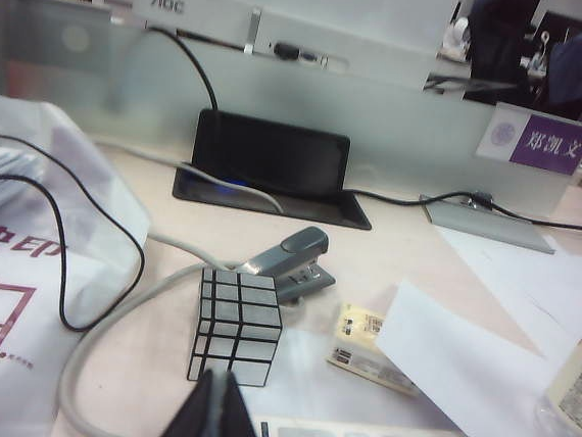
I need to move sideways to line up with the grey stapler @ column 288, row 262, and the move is twenty-eight millimetres right.
